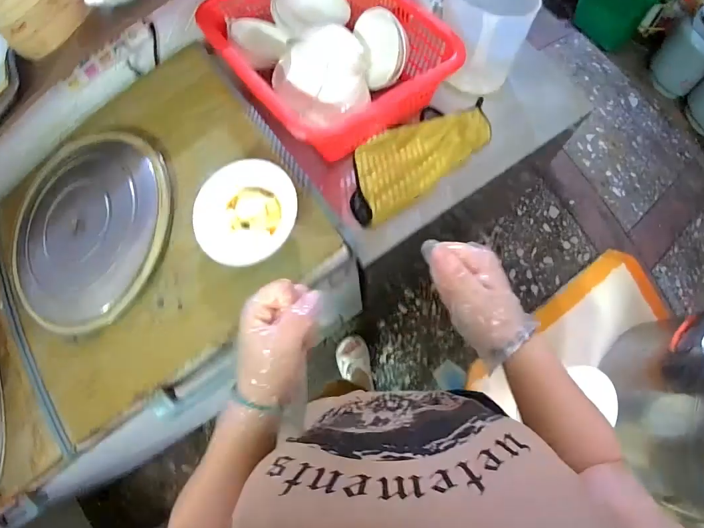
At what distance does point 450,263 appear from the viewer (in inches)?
13.52

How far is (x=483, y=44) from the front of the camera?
62.4cm

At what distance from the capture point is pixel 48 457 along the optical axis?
22.85 inches

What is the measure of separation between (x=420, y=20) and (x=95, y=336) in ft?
2.881

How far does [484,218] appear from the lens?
1521 millimetres

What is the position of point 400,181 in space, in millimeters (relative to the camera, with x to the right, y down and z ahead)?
(93, -158, 775)

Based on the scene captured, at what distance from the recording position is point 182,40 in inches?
32.55

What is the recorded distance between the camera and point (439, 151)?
0.782 meters

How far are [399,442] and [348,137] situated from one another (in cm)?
64.3

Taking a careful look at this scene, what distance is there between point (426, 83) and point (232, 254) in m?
0.485

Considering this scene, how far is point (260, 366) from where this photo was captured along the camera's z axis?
0.318 meters

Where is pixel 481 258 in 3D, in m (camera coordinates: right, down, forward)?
(0.114, -0.005, 0.347)

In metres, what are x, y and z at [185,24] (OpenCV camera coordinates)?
(-0.403, -0.589, 0.811)

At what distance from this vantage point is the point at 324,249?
0.672 meters

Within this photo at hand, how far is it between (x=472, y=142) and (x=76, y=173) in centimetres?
82.0

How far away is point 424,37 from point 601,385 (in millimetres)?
753

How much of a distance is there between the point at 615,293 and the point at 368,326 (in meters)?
0.872

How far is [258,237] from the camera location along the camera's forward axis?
2.177 ft
